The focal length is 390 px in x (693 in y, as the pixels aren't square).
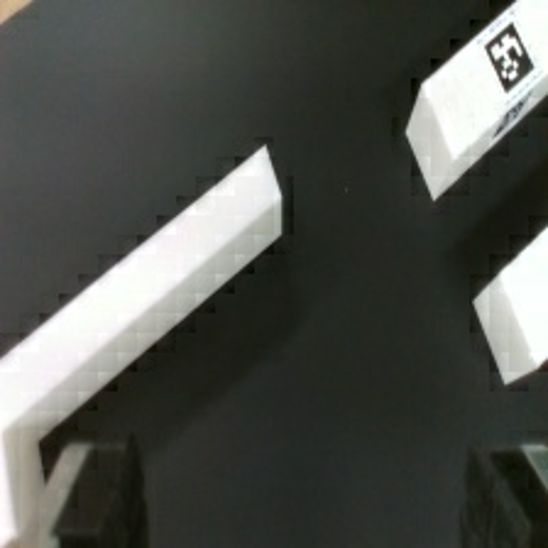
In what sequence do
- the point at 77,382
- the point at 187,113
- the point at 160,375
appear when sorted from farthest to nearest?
the point at 187,113
the point at 160,375
the point at 77,382

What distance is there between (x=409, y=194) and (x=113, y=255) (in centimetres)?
18.2

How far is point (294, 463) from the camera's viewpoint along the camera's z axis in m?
0.21

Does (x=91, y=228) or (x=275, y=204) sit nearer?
(x=275, y=204)

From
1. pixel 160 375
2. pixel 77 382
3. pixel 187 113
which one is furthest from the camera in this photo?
pixel 187 113

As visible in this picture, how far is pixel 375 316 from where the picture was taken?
0.23m

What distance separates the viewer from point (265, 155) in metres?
0.21

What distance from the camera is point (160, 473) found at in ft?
0.70

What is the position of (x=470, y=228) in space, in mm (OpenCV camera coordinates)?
(117, -14, 235)

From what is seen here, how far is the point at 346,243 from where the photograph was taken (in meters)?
0.23

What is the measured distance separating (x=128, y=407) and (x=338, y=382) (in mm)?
120

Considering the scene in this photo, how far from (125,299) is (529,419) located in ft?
0.72

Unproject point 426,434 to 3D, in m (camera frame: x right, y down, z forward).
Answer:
(0.082, 0.051, 0.214)

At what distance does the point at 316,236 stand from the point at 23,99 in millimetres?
200

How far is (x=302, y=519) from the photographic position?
0.681 ft

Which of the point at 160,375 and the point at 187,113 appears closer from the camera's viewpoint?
the point at 160,375

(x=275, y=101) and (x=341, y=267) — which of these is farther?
(x=275, y=101)

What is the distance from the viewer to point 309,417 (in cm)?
21.7

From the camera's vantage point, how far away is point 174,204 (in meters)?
0.24

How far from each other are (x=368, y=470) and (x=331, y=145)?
0.11 metres

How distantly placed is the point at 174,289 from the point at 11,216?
0.404ft

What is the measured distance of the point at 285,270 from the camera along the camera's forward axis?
0.23m

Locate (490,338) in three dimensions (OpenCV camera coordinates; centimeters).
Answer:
(12.1, 2.2, 22.1)
